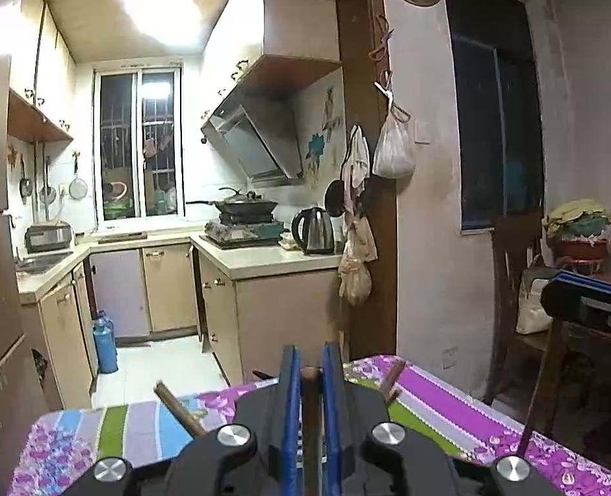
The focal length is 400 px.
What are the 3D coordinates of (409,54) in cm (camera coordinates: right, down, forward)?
(41.2, -78.0, 143.7)

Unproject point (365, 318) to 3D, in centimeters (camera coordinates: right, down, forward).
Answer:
(25.7, 29.9, 167.8)

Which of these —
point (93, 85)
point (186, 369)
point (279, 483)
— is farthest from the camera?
point (93, 85)

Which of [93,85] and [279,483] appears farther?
[93,85]

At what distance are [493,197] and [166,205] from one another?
2.63 meters

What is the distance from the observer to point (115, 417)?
0.61 metres

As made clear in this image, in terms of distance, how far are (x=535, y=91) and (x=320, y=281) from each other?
1.68 m

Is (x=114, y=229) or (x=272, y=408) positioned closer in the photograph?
(x=272, y=408)

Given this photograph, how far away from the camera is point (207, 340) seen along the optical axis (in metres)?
2.79

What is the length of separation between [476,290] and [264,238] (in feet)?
3.76

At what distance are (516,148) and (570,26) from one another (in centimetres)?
93.5

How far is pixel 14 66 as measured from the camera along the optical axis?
4.291ft

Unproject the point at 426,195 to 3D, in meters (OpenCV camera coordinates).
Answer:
(0.482, -0.209, 1.535)

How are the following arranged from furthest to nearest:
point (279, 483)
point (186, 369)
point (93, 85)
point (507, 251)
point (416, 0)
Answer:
point (93, 85)
point (186, 369)
point (507, 251)
point (416, 0)
point (279, 483)

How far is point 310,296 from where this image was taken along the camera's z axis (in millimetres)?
1700

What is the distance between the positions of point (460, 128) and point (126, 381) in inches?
91.74

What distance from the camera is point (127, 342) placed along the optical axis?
9.121ft

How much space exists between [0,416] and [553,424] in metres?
2.02

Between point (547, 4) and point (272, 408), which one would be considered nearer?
point (272, 408)

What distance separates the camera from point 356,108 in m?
1.57

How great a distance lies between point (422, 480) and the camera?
0.205 ft

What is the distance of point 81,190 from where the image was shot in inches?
113.86

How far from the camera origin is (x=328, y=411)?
88mm
